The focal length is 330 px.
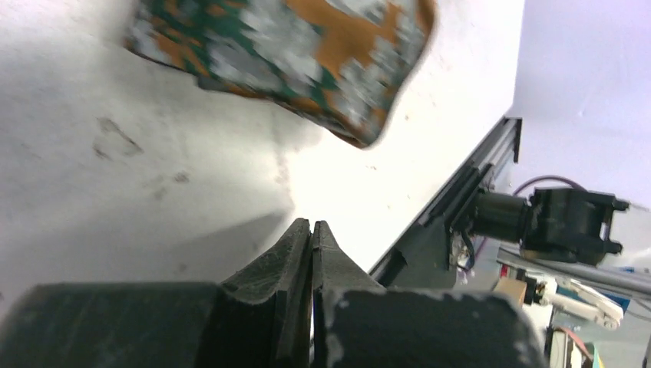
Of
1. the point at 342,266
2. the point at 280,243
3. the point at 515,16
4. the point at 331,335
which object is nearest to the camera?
the point at 331,335

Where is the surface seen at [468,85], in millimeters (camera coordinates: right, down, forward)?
(159, -113, 363)

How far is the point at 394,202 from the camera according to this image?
26.3 centimetres

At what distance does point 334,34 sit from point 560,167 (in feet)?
2.363

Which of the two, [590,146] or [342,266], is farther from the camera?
[590,146]

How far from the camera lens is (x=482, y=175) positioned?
0.476m

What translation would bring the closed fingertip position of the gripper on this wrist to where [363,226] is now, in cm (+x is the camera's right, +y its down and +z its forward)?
(3.3, 1.0, 8.1)

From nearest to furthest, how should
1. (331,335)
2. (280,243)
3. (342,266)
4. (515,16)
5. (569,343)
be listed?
(331,335)
(342,266)
(280,243)
(515,16)
(569,343)

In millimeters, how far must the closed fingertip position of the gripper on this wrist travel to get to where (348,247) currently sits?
75

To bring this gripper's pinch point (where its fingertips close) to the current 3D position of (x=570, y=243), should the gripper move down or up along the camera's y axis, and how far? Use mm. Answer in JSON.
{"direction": "down", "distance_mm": 42}

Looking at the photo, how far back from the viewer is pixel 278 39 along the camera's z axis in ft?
0.251

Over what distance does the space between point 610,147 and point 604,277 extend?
0.255m

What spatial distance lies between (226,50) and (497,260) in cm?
80.2

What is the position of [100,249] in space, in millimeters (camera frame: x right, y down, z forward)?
(-69, 19, 101)

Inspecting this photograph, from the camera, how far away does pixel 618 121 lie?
555 mm

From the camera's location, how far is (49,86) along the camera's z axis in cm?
8.5

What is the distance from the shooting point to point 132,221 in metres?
0.107

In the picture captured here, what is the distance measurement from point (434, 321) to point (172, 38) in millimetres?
75

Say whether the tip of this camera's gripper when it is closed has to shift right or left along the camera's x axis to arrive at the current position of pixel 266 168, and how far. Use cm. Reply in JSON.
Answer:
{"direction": "left", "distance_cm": 2.0}

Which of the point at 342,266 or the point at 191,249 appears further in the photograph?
the point at 191,249

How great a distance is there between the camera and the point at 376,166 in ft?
0.753

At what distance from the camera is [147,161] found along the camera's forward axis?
0.353ft

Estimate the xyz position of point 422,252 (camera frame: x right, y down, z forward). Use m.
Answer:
(0.102, 0.066, 0.341)

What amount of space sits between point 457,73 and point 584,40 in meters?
0.377

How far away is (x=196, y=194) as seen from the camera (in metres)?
0.124

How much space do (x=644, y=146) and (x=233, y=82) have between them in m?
0.729
